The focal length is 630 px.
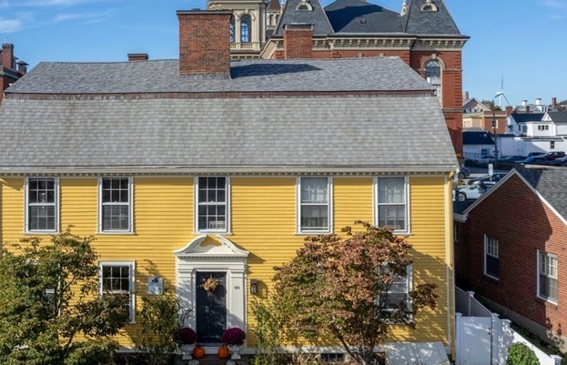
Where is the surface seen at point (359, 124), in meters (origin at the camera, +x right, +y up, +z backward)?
(2.12, 1.62, -18.12)

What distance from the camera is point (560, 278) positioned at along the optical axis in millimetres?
17859

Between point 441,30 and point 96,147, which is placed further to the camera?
point 441,30

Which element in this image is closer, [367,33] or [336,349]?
[336,349]

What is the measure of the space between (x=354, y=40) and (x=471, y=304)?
39.7 m

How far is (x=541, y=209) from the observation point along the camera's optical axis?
1861 cm

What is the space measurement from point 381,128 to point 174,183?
5.98 meters

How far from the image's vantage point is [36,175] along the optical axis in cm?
1646

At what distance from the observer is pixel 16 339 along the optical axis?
39.6 ft

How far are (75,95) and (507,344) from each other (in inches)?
543

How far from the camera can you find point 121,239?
16651 mm

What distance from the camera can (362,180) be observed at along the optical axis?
682 inches

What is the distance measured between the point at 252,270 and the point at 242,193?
2.12 m

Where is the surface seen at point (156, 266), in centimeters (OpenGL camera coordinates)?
(-346, -228, -1667)

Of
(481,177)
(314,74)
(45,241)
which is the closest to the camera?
(45,241)

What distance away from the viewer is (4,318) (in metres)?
12.4

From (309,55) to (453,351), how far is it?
1374 cm

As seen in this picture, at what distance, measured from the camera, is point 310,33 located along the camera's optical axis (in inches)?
1020

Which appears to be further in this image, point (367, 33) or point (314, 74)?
point (367, 33)

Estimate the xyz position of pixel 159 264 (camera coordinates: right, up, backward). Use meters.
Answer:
(-3.36, -2.23, -16.68)

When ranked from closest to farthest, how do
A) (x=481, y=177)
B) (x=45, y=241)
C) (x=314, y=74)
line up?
1. (x=45, y=241)
2. (x=314, y=74)
3. (x=481, y=177)

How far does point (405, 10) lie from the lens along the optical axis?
58774 mm

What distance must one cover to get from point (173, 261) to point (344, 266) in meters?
5.11
